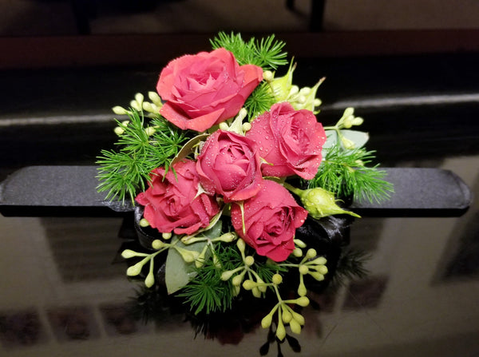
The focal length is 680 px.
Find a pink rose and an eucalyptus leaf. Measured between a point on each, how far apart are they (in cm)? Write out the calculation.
Pink rose: pixel (205, 89), depth ≈ 30.2 cm
Eucalyptus leaf: pixel (179, 264), depth ≈ 31.9 cm
Difference across the image ≈ 8.2 cm
Depth difference = 31.9 - 30.2 = 1.7 cm
Straight-line distance = √(difference across the image² + depth difference²) = √(8.2² + 1.7²) = 8.4 cm
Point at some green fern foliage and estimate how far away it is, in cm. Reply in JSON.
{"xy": [137, 156], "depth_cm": 31.7}
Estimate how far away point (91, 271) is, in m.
0.355
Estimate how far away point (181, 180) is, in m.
0.303
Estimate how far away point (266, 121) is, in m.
0.304
